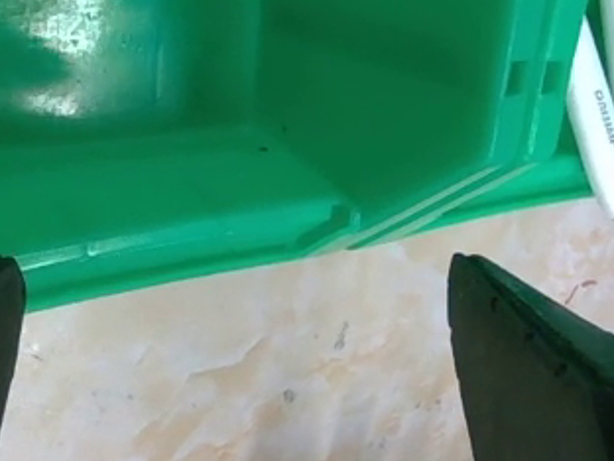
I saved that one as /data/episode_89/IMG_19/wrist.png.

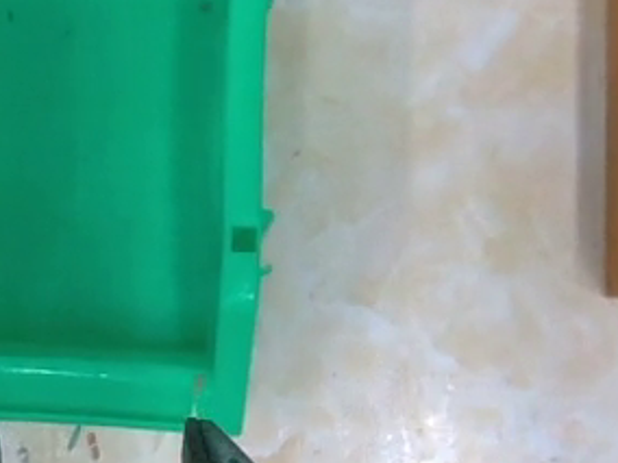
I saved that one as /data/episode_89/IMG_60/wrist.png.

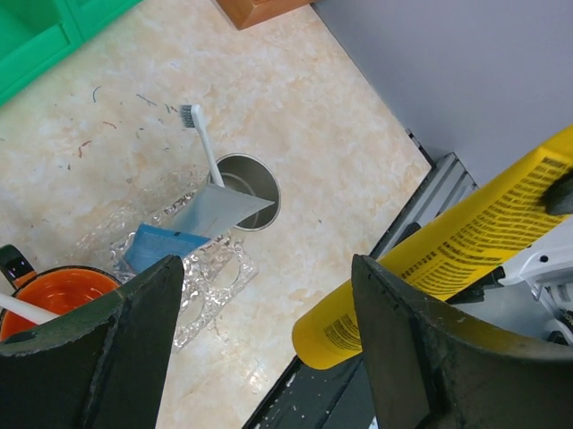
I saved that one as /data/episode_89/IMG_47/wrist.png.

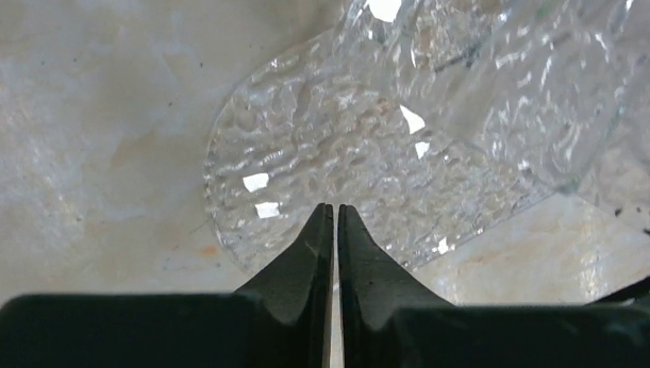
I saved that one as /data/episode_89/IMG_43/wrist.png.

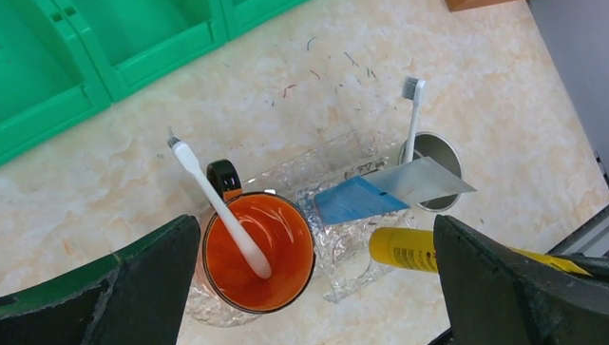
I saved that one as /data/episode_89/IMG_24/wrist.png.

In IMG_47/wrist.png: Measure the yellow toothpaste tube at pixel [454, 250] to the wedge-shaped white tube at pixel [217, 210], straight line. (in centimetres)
The Euclidean distance from the yellow toothpaste tube at pixel [454, 250] to the wedge-shaped white tube at pixel [217, 210] measures 17.4 cm.
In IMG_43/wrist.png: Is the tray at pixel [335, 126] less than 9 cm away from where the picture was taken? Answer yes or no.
No.
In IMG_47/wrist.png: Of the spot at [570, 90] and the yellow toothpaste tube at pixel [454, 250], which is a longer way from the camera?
Comparing the yellow toothpaste tube at pixel [454, 250] and the spot at [570, 90], the more distant object is the spot at [570, 90].
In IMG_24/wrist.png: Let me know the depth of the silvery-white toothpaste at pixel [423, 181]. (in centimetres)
The silvery-white toothpaste at pixel [423, 181] appears at a camera distance of 27.4 cm.
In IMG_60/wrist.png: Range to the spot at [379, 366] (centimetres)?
Measured from the camera, the spot at [379, 366] is 32.9 cm away.
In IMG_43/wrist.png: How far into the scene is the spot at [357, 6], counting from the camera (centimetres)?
The spot at [357, 6] lies at roughly 16.8 cm from the camera.
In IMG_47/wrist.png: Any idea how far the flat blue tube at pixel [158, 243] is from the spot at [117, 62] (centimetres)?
The distance from the flat blue tube at pixel [158, 243] to the spot at [117, 62] is 28.2 cm.
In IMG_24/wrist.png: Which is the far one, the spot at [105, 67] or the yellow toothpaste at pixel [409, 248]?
Of the pair the spot at [105, 67] and the yellow toothpaste at pixel [409, 248], the one farther out is the spot at [105, 67].
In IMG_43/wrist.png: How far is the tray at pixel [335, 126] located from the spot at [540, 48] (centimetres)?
Between the tray at pixel [335, 126] and the spot at [540, 48], the distance is 9.6 cm.
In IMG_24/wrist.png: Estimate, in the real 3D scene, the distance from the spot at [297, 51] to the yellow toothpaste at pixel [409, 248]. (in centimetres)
distance from the spot at [297, 51] to the yellow toothpaste at pixel [409, 248] is roughly 27.4 cm
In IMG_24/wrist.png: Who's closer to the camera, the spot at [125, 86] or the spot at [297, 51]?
In the comparison between the spot at [125, 86] and the spot at [297, 51], the closer to the camera is the spot at [125, 86].
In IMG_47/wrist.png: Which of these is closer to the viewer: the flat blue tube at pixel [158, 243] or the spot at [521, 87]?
Of the spot at [521, 87] and the flat blue tube at pixel [158, 243], the one nearer the lens is the flat blue tube at pixel [158, 243].
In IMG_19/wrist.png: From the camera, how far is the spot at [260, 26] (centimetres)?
The distance from the camera to the spot at [260, 26] is 21.2 cm.
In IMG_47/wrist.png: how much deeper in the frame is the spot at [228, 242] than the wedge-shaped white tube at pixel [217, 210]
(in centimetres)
Along the optical axis, the spot at [228, 242] lies beyond the wedge-shaped white tube at pixel [217, 210] by 14.6 cm.
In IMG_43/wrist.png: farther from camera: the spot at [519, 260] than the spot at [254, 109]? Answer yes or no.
Yes.
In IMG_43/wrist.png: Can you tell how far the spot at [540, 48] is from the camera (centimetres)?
The spot at [540, 48] has a depth from the camera of 19.2 cm.
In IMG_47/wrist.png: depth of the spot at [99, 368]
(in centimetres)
The depth of the spot at [99, 368] is 7.3 cm.
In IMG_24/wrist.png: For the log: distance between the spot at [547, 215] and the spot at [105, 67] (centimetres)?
The distance of the spot at [547, 215] from the spot at [105, 67] is about 57.4 cm.
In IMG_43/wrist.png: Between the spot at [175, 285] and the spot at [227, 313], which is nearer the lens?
Of the spot at [175, 285] and the spot at [227, 313], the one nearer the lens is the spot at [227, 313].
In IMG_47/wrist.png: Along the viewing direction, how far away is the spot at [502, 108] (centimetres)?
The estimated depth of the spot at [502, 108] from the camera is 66.2 cm.
